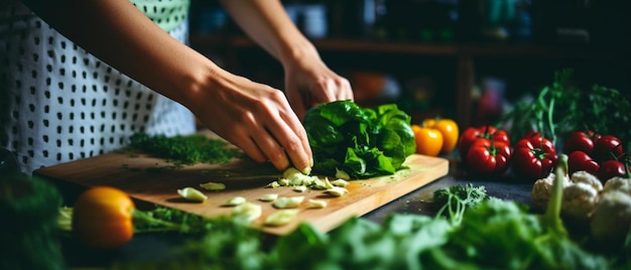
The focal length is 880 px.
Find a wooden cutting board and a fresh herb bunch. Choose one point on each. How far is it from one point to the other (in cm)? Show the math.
Wooden cutting board: pixel (239, 182), depth ≈ 99.4 cm
Fresh herb bunch: pixel (571, 111), depth ≈ 117.1 cm
Offset across the image ≈ 43.5 cm
Depth offset = 117.1 − 99.4 = 17.7 cm
Straight-line distance = √(offset across the image² + depth offset²) = √(43.5² + 17.7²) = 47.0 cm
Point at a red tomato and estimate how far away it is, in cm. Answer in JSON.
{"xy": [477, 135], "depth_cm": 115.4}
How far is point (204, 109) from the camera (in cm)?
95.6
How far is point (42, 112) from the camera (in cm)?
109.6
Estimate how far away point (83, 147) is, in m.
1.13
